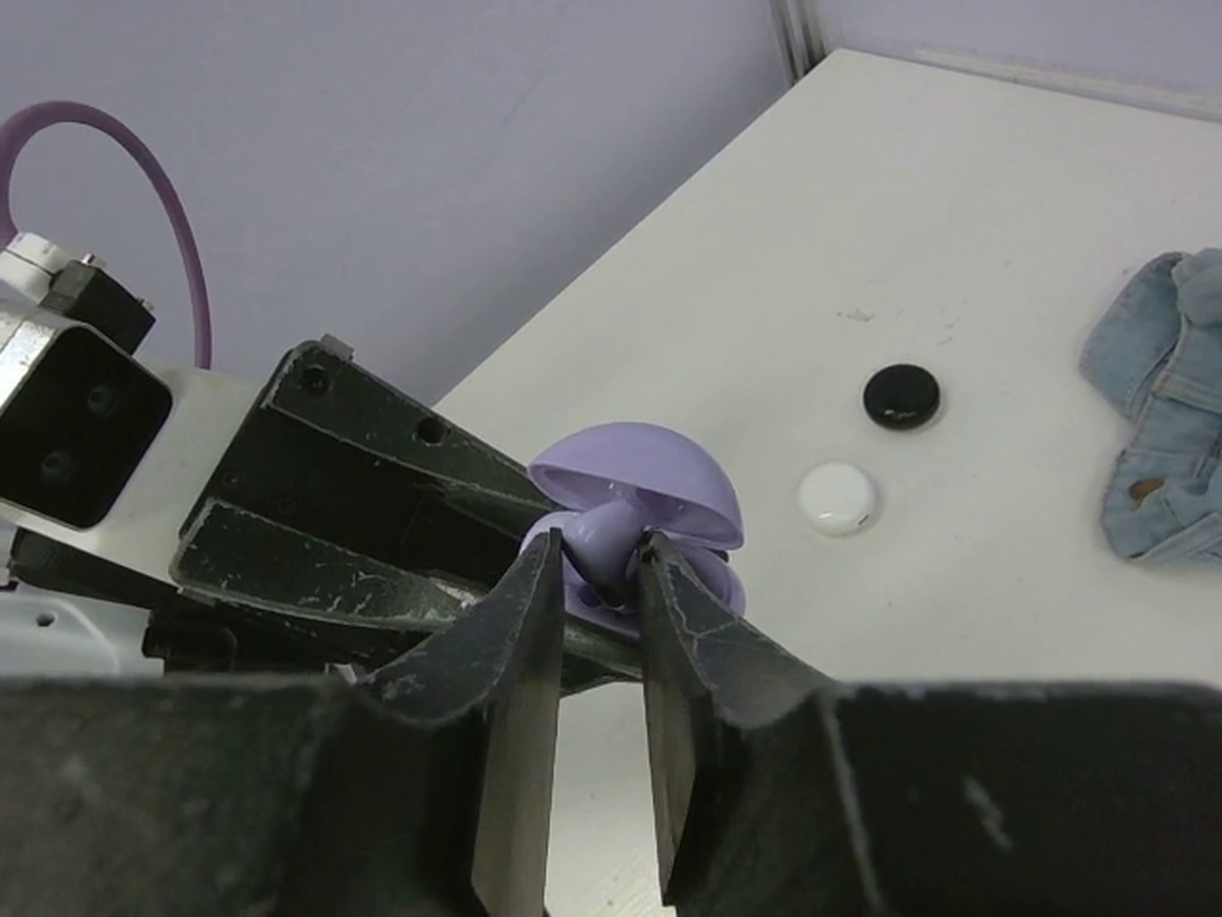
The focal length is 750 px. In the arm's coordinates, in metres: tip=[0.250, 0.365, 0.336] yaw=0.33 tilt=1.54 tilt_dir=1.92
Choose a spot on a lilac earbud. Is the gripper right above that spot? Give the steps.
Lilac earbud: at (611, 537)
Going straight down, the gripper lands at: (601, 545)
Error right in the image ≈ 0.003 m
Error up in the image ≈ 0.000 m
Image right, in the arm's axes = (cos(yaw), sin(yaw)) = (cos(0.33), sin(0.33)) = (0.946, 0.324)
Image up, in the arm's axes = (-sin(yaw), cos(yaw)) = (-0.324, 0.946)
Move = error right · image right + error up · image up = 0.003 · (0.946, 0.324) + 0.000 · (-0.324, 0.946) = (0.003, 0.001) m
New position = tip + move = (0.250, 0.365) + (0.003, 0.001) = (0.253, 0.366) m
Distance to move = √(0.003² + 0.001²) = 0.003 m
Lined up (within 0.02 m)? 0.003 < 0.02, so yes
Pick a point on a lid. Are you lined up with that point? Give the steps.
Lid: at (640, 480)
Going straight down, the gripper lands at: (601, 545)
Error right in the image ≈ 0.012 m
Error up in the image ≈ 0.005 m
Image right, in the arm's axes = (cos(yaw), sin(yaw)) = (cos(0.33), sin(0.33)) = (0.946, 0.324)
Image up, in the arm's axes = (-sin(yaw), cos(yaw)) = (-0.324, 0.946)
Move = error right · image right + error up · image up = 0.012 · (0.946, 0.324) + 0.005 · (-0.324, 0.946) = (0.010, 0.009) m
New position = tip + move = (0.250, 0.365) + (0.010, 0.009) = (0.260, 0.374) m
Distance to move = √(0.010² + 0.009²) = 0.013 m
Lined up (within 0.02 m)? 0.013 < 0.02, so yes
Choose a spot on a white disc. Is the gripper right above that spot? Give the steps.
White disc: at (839, 497)
Going straight down, the gripper lands at: (601, 545)
Error right in the image ≈ 0.035 m
Error up in the image ≈ 0.191 m
Image right, in the arm's axes = (cos(yaw), sin(yaw)) = (cos(0.33), sin(0.33)) = (0.946, 0.324)
Image up, in the arm's axes = (-sin(yaw), cos(yaw)) = (-0.324, 0.946)
Move = error right · image right + error up · image up = 0.035 · (0.946, 0.324) + 0.191 · (-0.324, 0.946) = (-0.029, 0.192) m
New position = tip + move = (0.250, 0.365) + (-0.029, 0.192) = (0.221, 0.557) m
Distance to move = √((-0.029)² + 0.192²) = 0.194 m
Lined up (within 0.02 m)? 0.194 ≥ 0.02, so no
